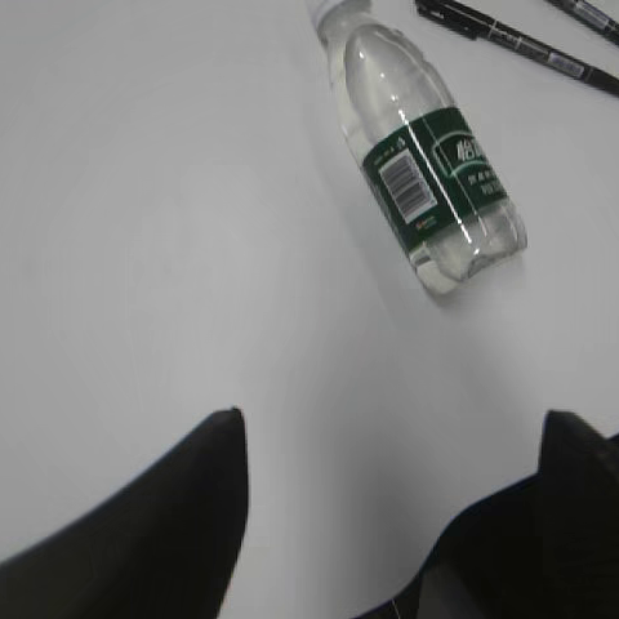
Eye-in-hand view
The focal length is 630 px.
Input: is the bottle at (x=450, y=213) on the gripper's right side
Format: JSON
Output: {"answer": true}
Input: The bottle: how far in front of the fingers, along the direction the hand points? I need it in cm. Format: JSON
Output: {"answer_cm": 19.5}
Input: Could you work out the full three-part move from my fingertips to the black pen at (x=548, y=57)? I need it in cm. Format: JSON Use signs: + is left and down and forward.
Output: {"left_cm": -9.3, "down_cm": -6.7, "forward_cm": 29.2}
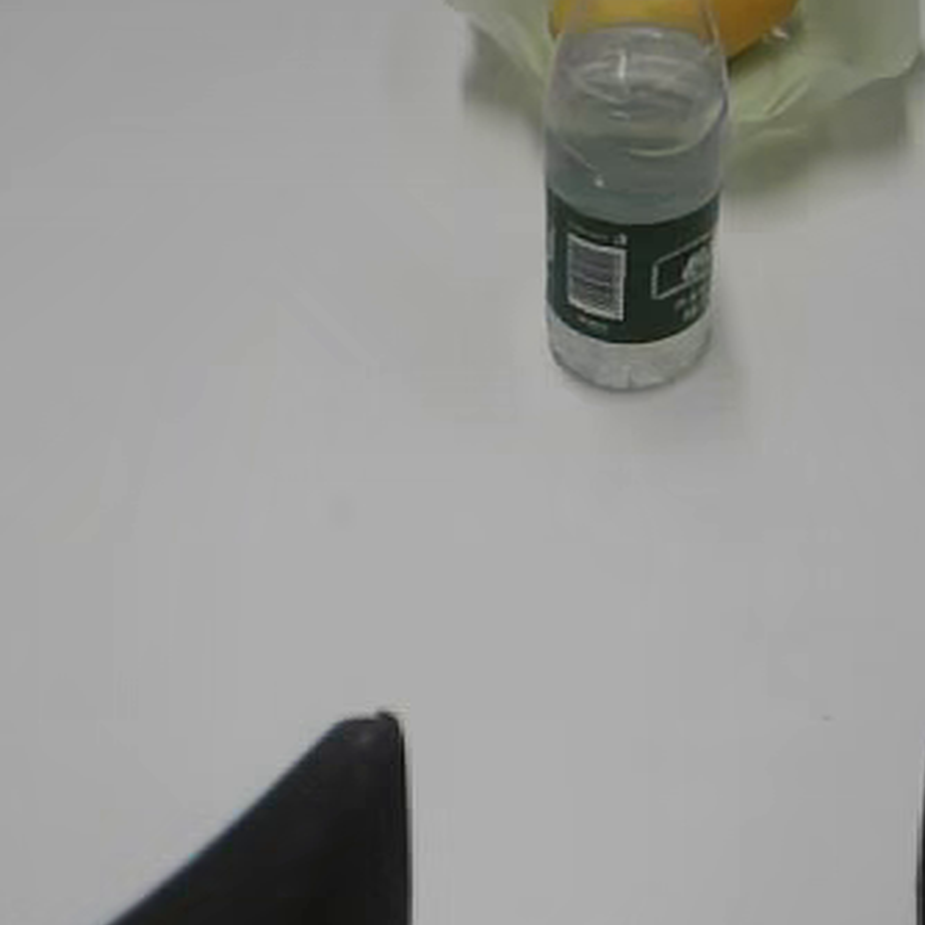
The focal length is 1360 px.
Input: The bottle: how far in front of the fingers, along the direction the hand points? I need it in cm. Format: JSON
Output: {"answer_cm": 30.2}
